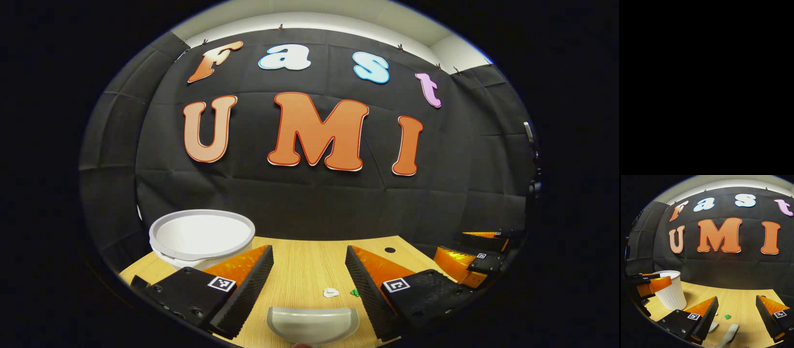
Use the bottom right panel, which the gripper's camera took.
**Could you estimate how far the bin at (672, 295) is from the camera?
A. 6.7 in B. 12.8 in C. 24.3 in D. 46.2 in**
B

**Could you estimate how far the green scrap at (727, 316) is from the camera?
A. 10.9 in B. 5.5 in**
A

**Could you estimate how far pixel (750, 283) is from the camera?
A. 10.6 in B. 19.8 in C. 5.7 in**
B

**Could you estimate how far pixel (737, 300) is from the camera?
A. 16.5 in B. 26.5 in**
A

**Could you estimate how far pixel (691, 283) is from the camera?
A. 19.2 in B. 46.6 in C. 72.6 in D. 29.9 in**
D

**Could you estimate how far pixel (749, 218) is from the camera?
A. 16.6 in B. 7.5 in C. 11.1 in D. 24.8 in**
A

